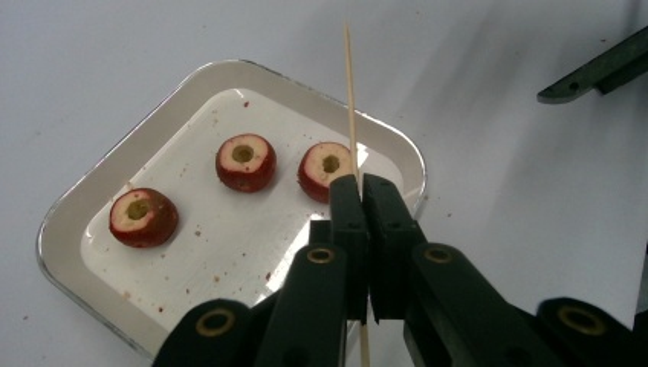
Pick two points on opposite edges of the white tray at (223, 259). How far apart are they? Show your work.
Real span ≈ 15.1 cm
Opposite edges: (94, 314), (322, 95)
Span in pixels = sqrt((322 - 94)^2 + (314 - 95)^2) = 316 px
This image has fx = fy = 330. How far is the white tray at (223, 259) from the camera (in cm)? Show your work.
Depth = focal length * real span / span in pixels = 330 * 15.1 / 316 = 15.8 cm
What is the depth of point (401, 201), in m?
0.087
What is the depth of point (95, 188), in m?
0.171
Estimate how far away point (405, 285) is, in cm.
7.5
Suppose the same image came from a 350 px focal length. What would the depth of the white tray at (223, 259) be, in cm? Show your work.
Depth = focal length * real span / span in pixels = 350 * 15.1 / 316 = 16.7 cm
